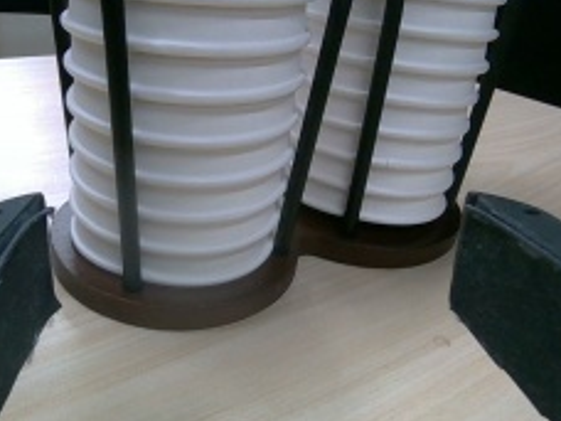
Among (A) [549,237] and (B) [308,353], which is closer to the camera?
(A) [549,237]

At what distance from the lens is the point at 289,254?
0.225 metres

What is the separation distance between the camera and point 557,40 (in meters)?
0.807

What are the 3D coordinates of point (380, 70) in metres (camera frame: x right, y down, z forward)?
(0.037, -0.054, 0.209)

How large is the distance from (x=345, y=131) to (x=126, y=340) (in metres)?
0.122

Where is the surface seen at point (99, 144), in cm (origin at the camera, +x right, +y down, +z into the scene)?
(-6.0, -2.2, 17.1)

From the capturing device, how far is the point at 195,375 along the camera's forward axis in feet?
0.572

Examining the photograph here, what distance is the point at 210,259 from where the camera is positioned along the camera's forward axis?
0.627 ft

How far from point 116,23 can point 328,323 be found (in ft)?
0.435

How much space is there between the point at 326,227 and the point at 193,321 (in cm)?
8.2

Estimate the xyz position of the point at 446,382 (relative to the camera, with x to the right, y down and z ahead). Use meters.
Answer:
(0.055, 0.058, 0.194)

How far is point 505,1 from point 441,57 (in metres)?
0.037

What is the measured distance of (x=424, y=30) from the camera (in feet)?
0.683

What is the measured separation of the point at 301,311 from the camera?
8.36 inches

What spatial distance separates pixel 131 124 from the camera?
15.9 cm

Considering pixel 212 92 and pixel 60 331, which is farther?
pixel 60 331

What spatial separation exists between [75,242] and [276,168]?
0.084 meters

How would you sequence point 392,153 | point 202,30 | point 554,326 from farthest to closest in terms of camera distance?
point 392,153 > point 202,30 > point 554,326

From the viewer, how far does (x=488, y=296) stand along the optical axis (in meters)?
0.102

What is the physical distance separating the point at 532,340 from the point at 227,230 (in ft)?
0.375

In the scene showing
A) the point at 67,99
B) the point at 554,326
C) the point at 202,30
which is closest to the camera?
the point at 554,326

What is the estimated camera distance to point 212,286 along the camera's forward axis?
19.6cm

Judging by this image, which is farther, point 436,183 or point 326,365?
point 436,183
